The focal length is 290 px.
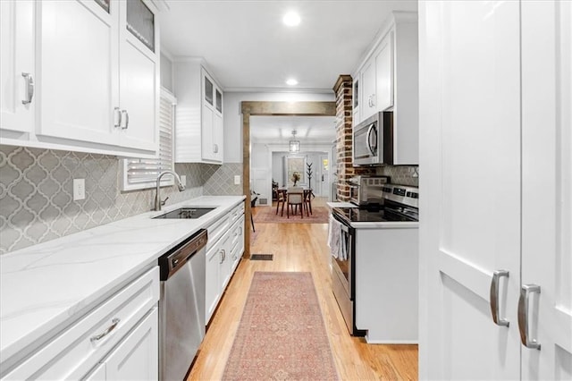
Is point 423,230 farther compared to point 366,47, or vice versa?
point 366,47

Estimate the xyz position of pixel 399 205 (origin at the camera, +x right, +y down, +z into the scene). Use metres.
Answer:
(1.06, 0.14, 2.73)

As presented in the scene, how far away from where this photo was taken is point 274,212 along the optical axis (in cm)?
919

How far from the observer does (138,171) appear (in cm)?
241

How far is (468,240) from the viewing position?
821 millimetres

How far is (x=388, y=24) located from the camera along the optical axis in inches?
92.7

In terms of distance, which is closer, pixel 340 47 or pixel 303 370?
pixel 303 370

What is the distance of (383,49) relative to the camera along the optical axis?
2482 mm

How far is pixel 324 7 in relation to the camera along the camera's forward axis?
2.17 m

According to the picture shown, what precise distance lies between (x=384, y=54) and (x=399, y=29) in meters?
0.23

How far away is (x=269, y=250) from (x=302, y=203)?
371 centimetres

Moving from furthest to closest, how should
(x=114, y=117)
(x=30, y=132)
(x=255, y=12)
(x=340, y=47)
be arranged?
(x=340, y=47) → (x=255, y=12) → (x=114, y=117) → (x=30, y=132)

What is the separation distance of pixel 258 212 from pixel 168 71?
6.45m

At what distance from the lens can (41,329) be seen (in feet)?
2.21

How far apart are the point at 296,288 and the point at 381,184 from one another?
1.43 metres

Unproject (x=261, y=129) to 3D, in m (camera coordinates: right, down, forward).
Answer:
(-0.69, -1.71, 8.18)

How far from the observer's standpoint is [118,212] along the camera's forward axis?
2115mm

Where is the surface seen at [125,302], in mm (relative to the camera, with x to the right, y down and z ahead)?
(-580, 405, 1059)

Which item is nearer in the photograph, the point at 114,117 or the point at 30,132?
the point at 30,132

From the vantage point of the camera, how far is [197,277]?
1827mm

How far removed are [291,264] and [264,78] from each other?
249 centimetres

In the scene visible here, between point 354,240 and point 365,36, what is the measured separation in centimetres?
181

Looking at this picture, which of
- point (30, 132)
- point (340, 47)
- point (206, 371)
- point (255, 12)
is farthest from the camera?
point (340, 47)
